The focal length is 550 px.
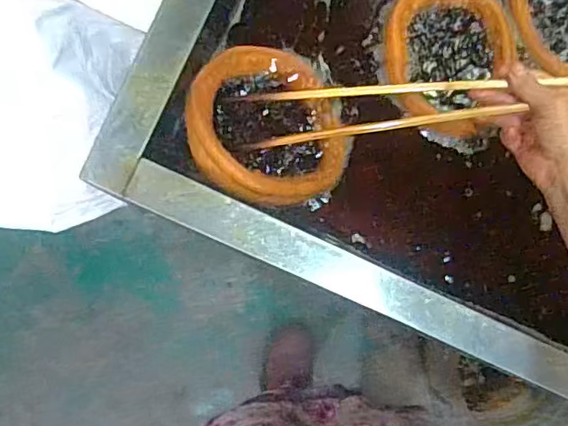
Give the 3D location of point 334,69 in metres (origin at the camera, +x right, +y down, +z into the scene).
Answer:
(0.058, -0.155, 0.617)

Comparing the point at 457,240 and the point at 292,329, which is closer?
the point at 457,240

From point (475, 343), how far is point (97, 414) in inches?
42.54

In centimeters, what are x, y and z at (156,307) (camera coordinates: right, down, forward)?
(-30.2, 23.1, 133.9)

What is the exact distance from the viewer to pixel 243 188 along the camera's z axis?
55.3 centimetres

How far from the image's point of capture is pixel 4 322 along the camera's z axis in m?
1.324

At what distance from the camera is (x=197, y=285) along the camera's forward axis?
1.337m

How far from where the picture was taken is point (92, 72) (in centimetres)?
74.9

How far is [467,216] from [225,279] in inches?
32.10

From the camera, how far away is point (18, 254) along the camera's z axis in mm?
1327

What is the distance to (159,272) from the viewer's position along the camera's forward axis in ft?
4.418

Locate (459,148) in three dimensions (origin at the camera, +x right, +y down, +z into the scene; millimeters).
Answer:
(199, -71, 608)

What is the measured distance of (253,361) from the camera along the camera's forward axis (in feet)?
4.302

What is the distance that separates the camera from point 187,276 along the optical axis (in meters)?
1.339

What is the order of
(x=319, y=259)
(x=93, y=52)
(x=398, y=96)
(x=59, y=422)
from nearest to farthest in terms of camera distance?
(x=319, y=259) → (x=398, y=96) → (x=93, y=52) → (x=59, y=422)

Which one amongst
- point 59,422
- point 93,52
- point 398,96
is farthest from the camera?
point 59,422

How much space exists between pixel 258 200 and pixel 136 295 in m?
0.869

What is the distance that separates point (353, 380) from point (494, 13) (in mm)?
943

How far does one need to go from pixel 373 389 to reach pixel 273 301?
0.330m

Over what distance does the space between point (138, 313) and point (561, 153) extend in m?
1.097

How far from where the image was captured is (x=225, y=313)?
1.326 m

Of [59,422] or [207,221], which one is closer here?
[207,221]

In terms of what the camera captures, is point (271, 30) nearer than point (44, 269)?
Yes
